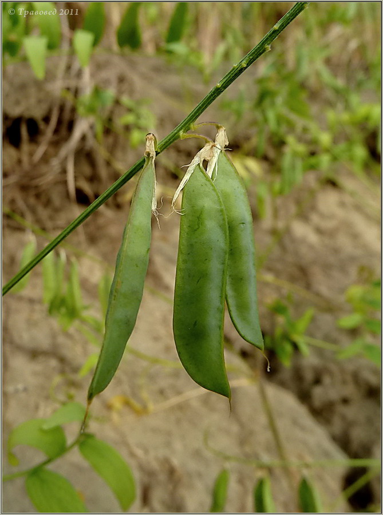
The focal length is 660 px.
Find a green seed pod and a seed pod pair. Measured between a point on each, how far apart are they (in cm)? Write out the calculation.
Green seed pod: pixel (127, 280), depth ~ 7.9 cm
Seed pod pair: pixel (214, 269), depth ~ 8.1 cm
Offset in the image plane ~ 1.1 cm
Depth offset = 8.1 - 7.9 = 0.2 cm
Total distance = sqrt(offset in the image plane**2 + depth offset**2) = sqrt(1.1**2 + 0.2**2) = 1.1 cm
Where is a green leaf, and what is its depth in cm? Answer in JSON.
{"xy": [110, 468], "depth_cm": 11.3}
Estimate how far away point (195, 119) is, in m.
0.08
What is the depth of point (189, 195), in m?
0.08
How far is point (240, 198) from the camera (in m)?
0.09
